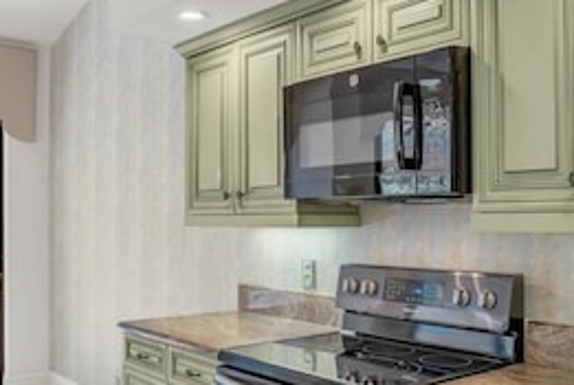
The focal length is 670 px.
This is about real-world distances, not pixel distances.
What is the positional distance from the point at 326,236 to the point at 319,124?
65 centimetres

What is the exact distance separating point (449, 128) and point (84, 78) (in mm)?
3649

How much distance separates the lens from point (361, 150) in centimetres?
230

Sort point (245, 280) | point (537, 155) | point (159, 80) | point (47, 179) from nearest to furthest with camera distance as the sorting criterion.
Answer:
point (537, 155)
point (245, 280)
point (159, 80)
point (47, 179)

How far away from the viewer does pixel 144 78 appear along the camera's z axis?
428 centimetres

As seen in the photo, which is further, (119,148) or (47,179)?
(47,179)

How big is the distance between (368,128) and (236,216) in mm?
920

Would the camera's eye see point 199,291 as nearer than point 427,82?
No

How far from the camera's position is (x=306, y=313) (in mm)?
3014

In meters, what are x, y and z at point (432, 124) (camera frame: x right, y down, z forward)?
(0.45, -0.21, 2.06)

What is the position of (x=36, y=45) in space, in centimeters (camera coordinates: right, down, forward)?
(-203, -119, 559)

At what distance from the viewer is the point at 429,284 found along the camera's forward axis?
2.38 metres

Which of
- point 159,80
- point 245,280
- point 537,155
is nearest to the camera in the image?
point 537,155

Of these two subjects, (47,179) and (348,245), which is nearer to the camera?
(348,245)

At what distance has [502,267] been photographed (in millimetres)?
2242

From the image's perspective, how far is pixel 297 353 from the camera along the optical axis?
2329 mm

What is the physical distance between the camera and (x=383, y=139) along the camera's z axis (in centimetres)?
222

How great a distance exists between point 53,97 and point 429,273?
4.08 meters

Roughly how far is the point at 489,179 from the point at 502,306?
0.46 m

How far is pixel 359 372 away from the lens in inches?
79.7

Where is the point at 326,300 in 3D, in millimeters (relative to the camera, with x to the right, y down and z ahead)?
(177, 476, 2940)

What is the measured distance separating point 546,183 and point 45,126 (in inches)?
183

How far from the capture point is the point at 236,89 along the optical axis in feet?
9.77
